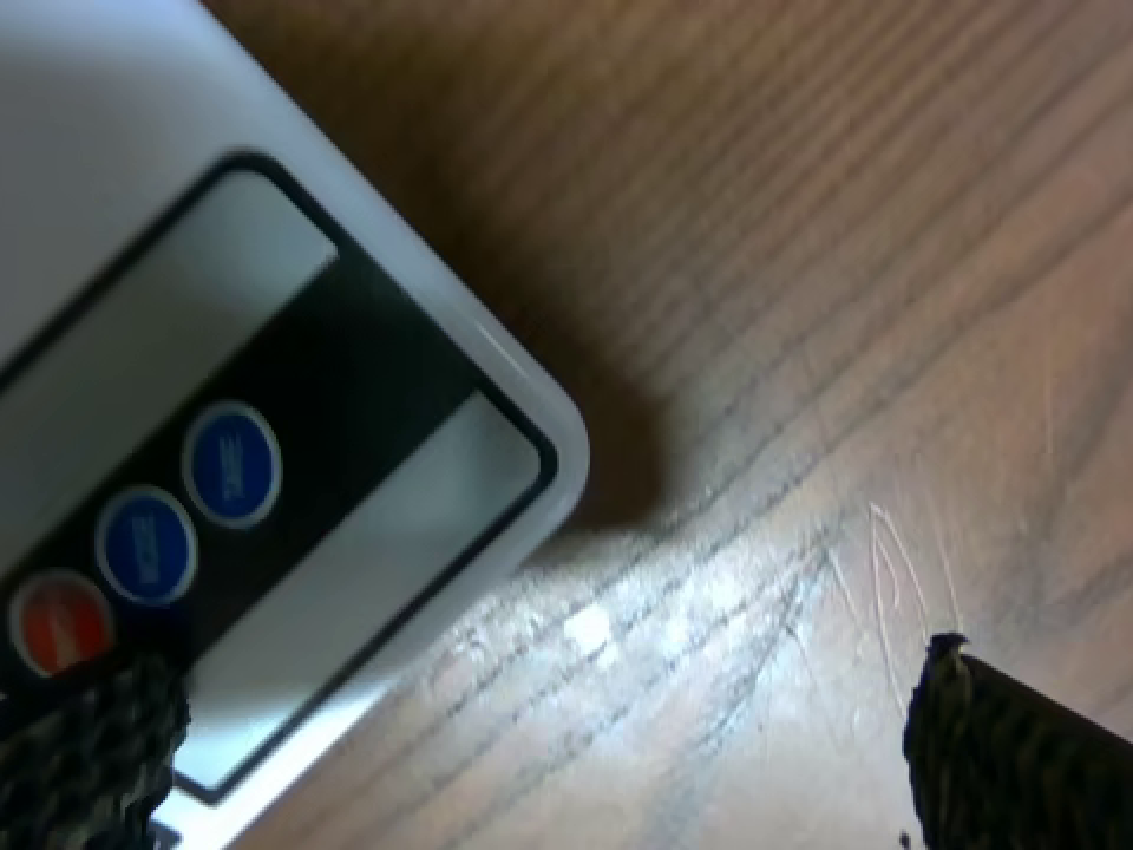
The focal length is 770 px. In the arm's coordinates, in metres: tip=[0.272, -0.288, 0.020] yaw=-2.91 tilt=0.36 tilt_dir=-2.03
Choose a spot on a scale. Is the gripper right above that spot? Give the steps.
Scale: pixel (8, 263)
Where the gripper would land: (505, 602)
Offset right in the image ≈ -0.056 m
Offset up in the image ≈ 0.052 m
Image right, in the arm's axes = (cos(yaw), sin(yaw)) = (cos(-2.91), sin(-2.91)) = (-0.973, -0.230)
Image up, in the arm's axes = (-sin(yaw), cos(yaw)) = (0.230, -0.973)
Move = offset right × image right + offset up × image up = -0.056 × (-0.973, -0.230) + 0.052 × (0.230, -0.973) = (0.066, -0.038) m
Target = tip + move = (0.272, -0.288) + (0.066, -0.038) = (0.338, -0.326) m
Length of the move = √(0.066² + (-0.038)²) = 0.076 m
Lined up (within 0.02 m)? 0.076 ≥ 0.02, so no
